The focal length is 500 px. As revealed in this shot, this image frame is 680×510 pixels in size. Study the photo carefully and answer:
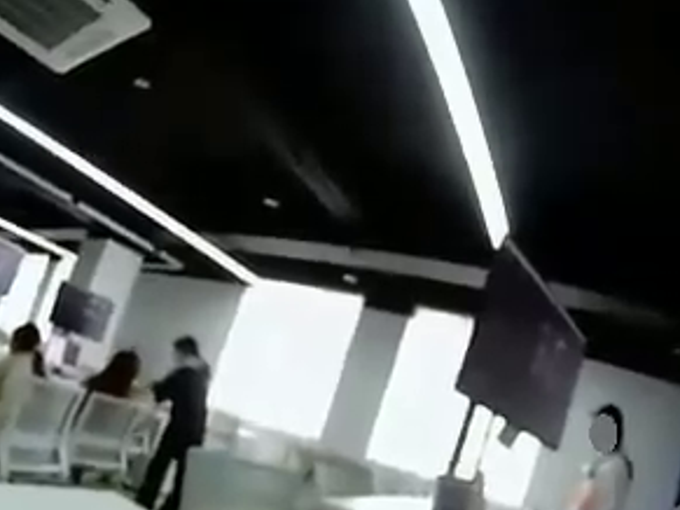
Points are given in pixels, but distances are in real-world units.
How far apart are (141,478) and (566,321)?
307.1 cm

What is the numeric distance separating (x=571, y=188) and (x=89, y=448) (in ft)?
11.054

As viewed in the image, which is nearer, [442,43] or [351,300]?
[442,43]

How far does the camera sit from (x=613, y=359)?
13.336 ft

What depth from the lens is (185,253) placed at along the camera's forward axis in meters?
5.915

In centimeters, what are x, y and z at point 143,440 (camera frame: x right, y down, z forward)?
(-139.8, 121.2, 308.6)

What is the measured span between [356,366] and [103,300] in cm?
265.0

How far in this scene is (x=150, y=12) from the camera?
81.46 inches

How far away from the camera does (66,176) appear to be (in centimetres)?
471.4

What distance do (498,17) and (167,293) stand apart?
17.636 feet

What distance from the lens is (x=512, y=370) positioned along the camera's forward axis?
1.057 m

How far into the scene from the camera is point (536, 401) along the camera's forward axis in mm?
1148

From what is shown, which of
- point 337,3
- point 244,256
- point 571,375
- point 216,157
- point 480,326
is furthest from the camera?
point 244,256

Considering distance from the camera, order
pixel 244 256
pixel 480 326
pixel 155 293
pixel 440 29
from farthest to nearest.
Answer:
pixel 155 293, pixel 244 256, pixel 440 29, pixel 480 326

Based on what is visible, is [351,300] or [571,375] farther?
[351,300]

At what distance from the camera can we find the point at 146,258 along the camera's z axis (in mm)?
6290

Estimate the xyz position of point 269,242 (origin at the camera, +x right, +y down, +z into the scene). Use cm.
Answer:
(-71.4, -14.6, 507.6)

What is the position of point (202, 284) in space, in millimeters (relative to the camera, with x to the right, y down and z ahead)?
(-1722, 310, 6063)

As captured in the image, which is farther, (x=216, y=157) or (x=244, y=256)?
(x=244, y=256)

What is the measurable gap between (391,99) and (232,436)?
330.1 cm

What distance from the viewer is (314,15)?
7.144ft

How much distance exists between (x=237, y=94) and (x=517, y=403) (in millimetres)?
2538

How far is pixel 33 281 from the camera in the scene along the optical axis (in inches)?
233.89
